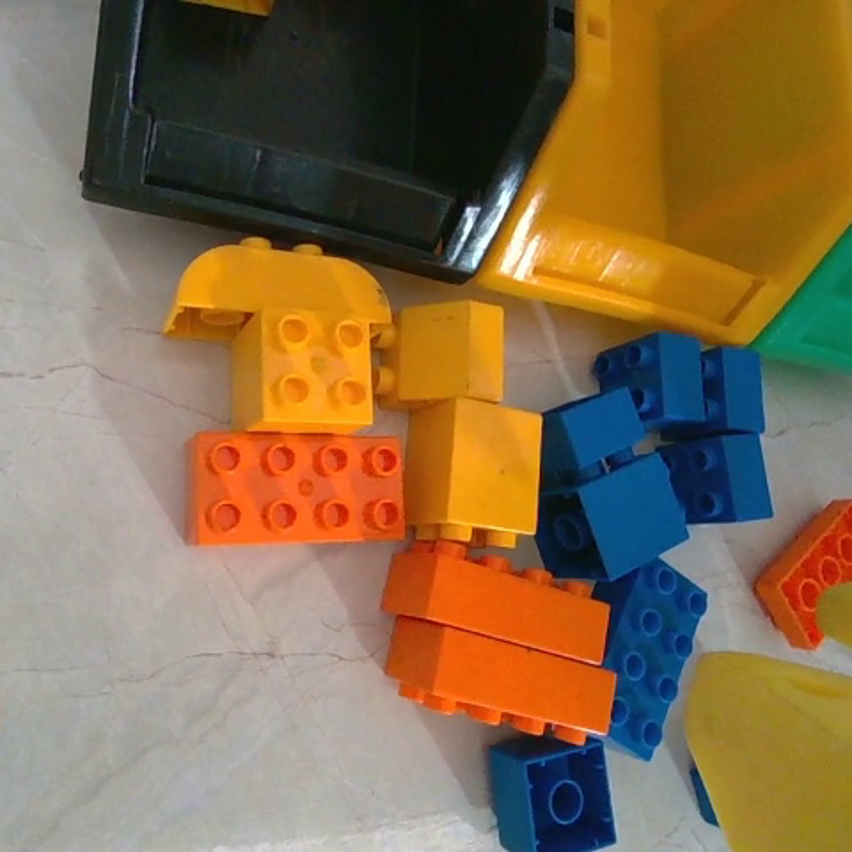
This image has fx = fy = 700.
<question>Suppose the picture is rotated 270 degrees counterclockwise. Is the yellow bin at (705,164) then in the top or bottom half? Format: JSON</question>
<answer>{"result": "bottom"}</answer>
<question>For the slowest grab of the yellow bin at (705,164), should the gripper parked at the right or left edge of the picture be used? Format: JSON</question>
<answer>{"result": "left"}</answer>
